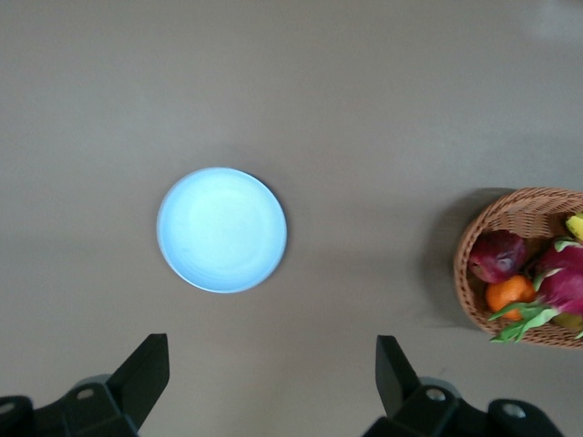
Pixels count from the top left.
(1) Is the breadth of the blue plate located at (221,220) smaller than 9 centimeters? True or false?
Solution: False
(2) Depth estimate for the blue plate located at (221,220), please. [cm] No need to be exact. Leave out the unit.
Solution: 57
